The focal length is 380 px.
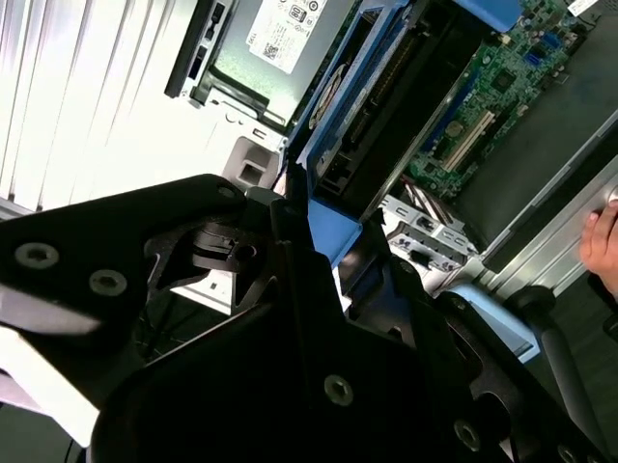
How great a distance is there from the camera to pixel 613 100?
0.326 metres

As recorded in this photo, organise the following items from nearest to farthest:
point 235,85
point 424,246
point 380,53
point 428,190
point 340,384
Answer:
point 340,384
point 380,53
point 235,85
point 424,246
point 428,190

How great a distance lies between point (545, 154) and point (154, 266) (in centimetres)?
40.3

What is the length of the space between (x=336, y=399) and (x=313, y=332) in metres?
0.014

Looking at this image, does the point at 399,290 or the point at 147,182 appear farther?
the point at 147,182

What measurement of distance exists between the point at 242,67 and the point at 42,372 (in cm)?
29.3

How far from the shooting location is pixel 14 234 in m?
0.068

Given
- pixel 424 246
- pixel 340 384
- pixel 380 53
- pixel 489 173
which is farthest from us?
pixel 489 173

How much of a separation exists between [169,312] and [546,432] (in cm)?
167.8

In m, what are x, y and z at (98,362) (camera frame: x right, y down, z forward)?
(-0.036, 0.023, 0.065)

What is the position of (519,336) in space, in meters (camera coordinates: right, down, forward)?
(0.346, 0.175, 0.619)

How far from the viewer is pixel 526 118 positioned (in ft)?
1.490

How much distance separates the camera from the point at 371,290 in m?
0.123

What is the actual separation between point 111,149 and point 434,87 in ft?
1.635

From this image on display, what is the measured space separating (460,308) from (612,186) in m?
0.562

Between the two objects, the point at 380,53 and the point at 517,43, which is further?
the point at 517,43

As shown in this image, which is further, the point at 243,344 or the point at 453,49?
the point at 453,49

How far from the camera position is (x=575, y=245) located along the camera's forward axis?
1.880ft

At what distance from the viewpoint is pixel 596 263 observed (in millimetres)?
553

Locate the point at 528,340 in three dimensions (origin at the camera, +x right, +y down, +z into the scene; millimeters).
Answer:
(361, 182, 618)

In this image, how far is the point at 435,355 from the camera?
8.6 centimetres

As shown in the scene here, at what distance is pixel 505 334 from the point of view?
620mm

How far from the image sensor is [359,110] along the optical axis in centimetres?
12.9
